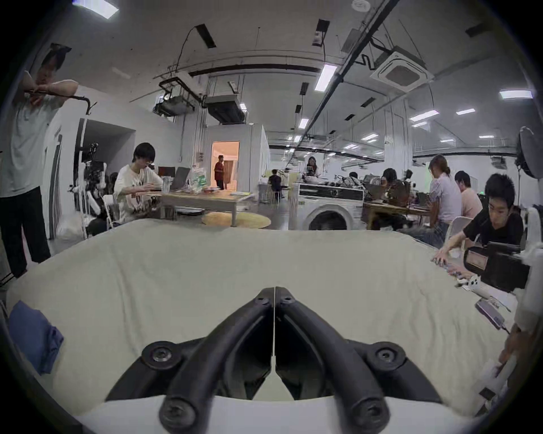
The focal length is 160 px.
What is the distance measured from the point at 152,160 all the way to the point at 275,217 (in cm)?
310.1

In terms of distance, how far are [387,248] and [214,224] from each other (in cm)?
140.0

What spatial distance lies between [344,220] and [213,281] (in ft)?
4.012

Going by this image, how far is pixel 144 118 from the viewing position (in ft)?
10.472

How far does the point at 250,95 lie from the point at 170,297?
768.8cm

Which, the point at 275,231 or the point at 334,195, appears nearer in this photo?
the point at 275,231

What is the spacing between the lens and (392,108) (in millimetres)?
4424

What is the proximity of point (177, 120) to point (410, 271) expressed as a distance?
280.76 inches

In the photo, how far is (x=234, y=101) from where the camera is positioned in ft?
13.537

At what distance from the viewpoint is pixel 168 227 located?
0.814 m

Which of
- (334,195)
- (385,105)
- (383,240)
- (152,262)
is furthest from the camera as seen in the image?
(385,105)

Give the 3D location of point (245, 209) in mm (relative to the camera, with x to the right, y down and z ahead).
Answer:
(-771, -244, 4640)

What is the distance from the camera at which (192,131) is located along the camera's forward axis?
4.991 metres

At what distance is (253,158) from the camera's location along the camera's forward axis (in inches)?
234.19

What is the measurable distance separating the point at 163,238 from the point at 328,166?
25.077 feet

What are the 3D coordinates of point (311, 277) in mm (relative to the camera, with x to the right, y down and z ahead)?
(121, 185, 464)

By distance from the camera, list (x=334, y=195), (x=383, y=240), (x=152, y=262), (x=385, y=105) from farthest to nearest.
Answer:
(x=385, y=105) > (x=334, y=195) > (x=383, y=240) > (x=152, y=262)

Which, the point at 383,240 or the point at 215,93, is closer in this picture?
the point at 383,240

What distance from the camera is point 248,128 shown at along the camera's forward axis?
5647 millimetres

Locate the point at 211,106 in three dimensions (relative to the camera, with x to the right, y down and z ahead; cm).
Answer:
(-194.2, -359.1, 414.7)

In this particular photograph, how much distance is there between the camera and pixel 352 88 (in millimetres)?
4597

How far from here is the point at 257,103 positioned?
5955 millimetres

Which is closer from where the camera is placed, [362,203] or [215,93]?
[362,203]
